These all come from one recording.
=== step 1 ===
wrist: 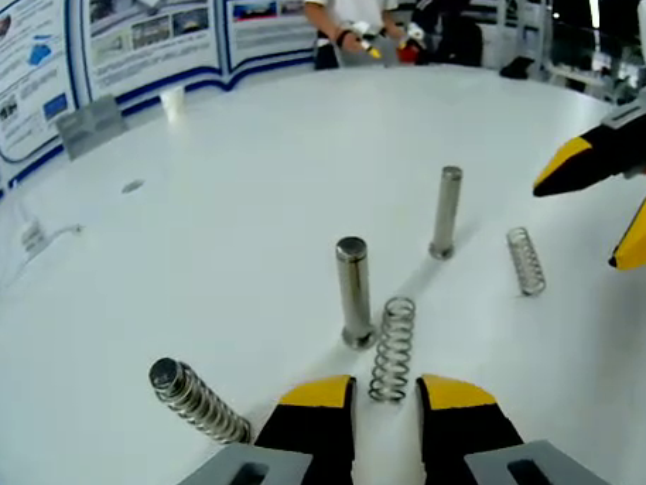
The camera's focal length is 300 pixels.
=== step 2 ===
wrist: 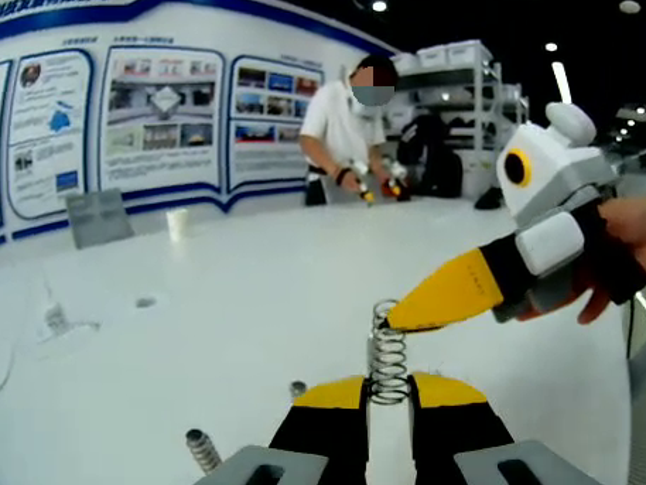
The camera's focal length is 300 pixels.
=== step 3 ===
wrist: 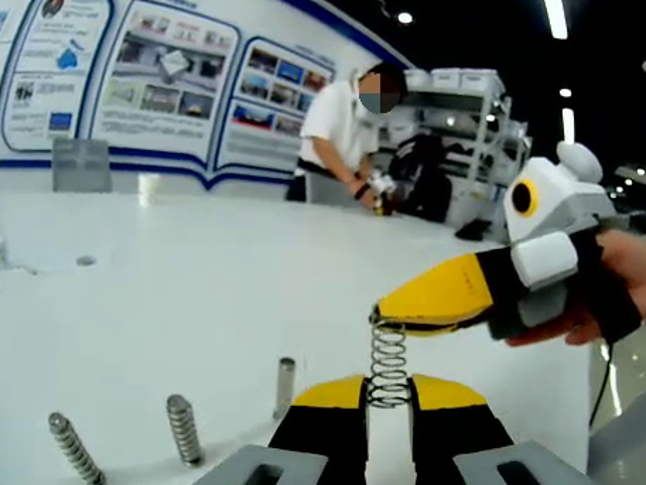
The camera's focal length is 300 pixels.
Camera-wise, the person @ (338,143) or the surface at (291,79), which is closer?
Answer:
the person @ (338,143)
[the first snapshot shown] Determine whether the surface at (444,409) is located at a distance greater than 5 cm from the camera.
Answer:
yep
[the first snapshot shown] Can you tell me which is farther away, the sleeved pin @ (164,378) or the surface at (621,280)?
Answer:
the surface at (621,280)
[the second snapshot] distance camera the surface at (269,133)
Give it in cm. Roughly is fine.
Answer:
about 240 cm
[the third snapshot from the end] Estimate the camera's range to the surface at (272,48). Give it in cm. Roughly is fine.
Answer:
about 200 cm
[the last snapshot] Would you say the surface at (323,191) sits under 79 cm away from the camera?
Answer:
nope
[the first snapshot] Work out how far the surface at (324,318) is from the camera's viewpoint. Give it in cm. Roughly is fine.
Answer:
about 16 cm
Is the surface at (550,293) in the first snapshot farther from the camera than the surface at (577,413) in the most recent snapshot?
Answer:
nope
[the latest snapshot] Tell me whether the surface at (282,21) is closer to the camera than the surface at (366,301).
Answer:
nope
